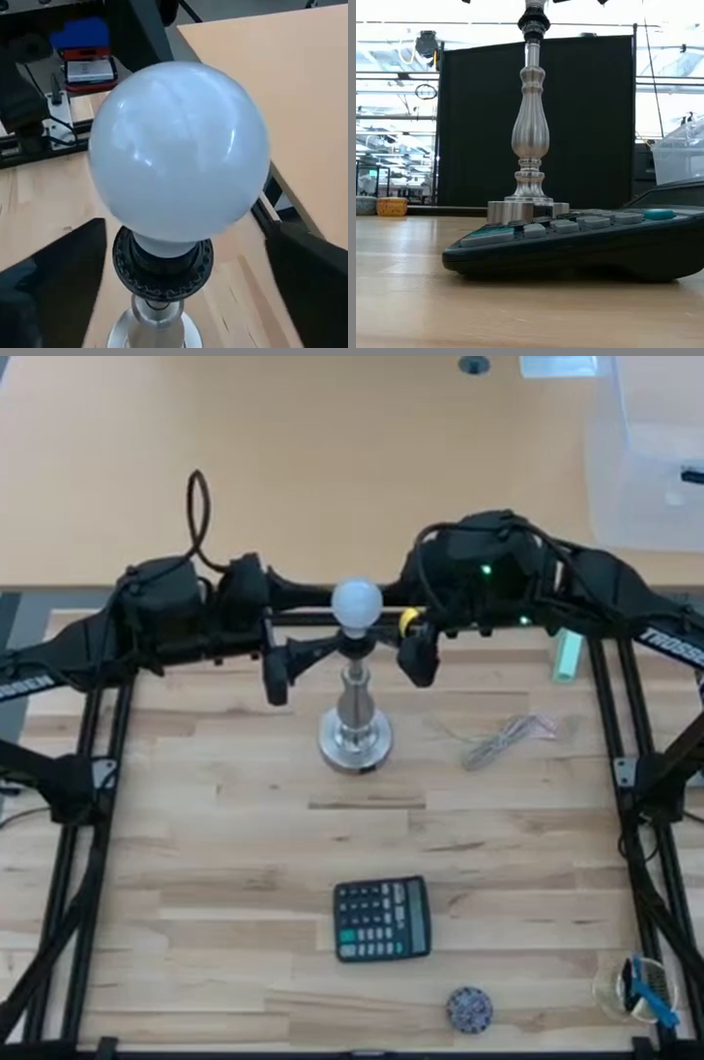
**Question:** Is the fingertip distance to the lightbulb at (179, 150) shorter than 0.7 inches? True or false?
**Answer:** false

